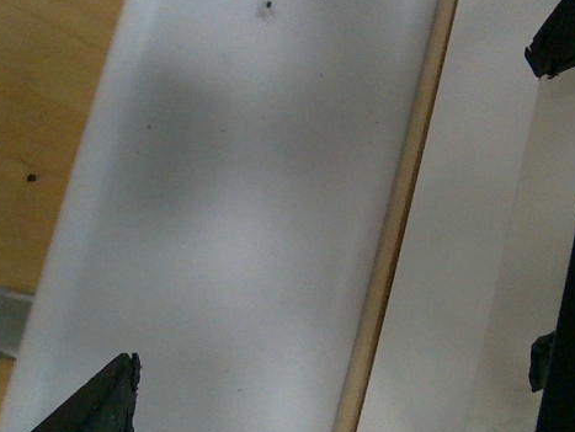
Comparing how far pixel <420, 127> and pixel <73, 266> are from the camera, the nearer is pixel <73, 266>.
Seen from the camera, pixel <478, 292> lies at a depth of 21 centimetres.
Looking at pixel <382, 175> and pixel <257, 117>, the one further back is pixel <382, 175>.
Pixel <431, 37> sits 30 centimetres from the camera.
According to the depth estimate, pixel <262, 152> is 24 centimetres from the camera.
